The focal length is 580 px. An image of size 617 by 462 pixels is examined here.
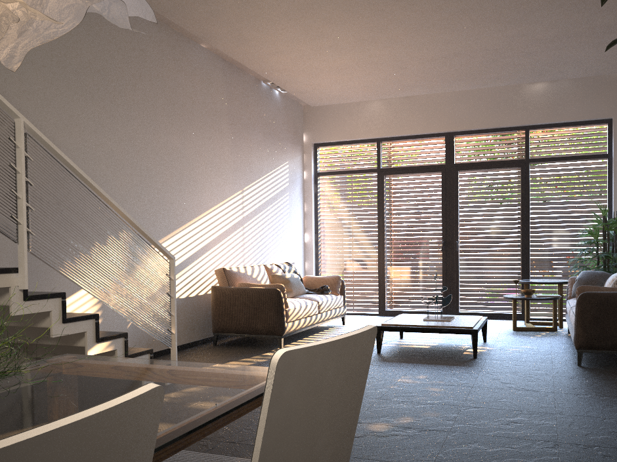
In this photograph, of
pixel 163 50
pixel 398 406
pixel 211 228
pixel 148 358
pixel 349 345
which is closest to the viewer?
pixel 349 345

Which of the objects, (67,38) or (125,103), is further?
(125,103)

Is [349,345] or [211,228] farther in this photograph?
[211,228]

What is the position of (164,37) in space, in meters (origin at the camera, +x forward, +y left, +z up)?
(6.38, 1.54, 2.07)

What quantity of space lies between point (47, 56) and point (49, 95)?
311 millimetres

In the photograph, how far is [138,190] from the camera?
5880 mm

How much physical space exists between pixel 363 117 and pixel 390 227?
184cm

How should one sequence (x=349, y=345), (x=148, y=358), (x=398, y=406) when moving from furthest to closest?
1. (x=148, y=358)
2. (x=398, y=406)
3. (x=349, y=345)

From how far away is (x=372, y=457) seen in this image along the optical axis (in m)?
3.00

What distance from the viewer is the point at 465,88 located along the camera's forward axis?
28.1 ft

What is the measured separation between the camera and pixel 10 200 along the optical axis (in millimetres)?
3349

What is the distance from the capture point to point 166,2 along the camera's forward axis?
5.57 metres

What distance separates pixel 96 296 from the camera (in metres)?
3.94

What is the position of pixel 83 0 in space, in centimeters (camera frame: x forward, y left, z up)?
(143, 54, 55)

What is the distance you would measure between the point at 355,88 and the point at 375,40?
1.90 meters

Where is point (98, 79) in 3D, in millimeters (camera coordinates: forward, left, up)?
(5417, 1908, 1376)

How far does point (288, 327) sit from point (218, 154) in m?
2.39

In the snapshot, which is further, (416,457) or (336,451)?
(416,457)

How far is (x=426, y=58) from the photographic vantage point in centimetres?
720

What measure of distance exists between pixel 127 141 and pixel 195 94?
1.43 meters

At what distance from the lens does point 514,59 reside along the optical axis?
7.28 meters

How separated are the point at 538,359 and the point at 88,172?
458 centimetres

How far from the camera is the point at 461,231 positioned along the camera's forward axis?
358 inches
